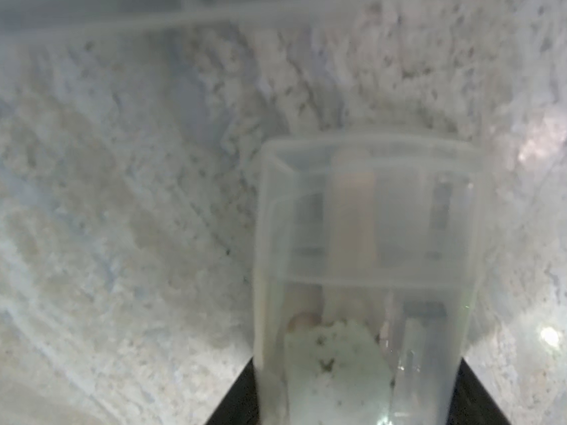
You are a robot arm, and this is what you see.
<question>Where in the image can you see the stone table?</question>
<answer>68,195</answer>
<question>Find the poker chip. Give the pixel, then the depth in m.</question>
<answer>Can't see any poker chip.</answer>
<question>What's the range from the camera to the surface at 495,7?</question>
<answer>0.053 meters.</answer>
